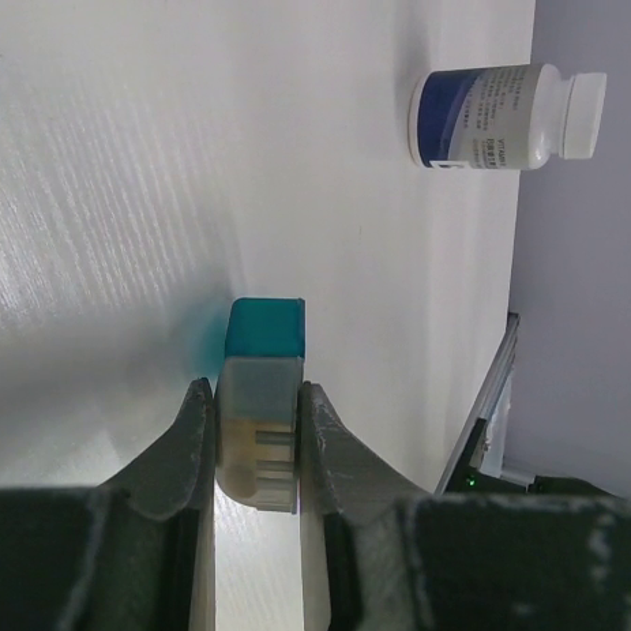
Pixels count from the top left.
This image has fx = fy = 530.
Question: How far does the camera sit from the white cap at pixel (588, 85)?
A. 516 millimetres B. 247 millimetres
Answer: B

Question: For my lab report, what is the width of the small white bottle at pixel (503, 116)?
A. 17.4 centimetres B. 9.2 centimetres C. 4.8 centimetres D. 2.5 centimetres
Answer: C

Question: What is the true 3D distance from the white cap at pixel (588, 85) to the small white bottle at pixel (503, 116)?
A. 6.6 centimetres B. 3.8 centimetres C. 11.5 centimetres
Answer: B

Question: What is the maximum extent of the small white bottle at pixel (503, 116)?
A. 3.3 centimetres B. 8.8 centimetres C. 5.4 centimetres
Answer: B

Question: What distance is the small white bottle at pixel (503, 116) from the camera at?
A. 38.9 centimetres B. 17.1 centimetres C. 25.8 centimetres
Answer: C

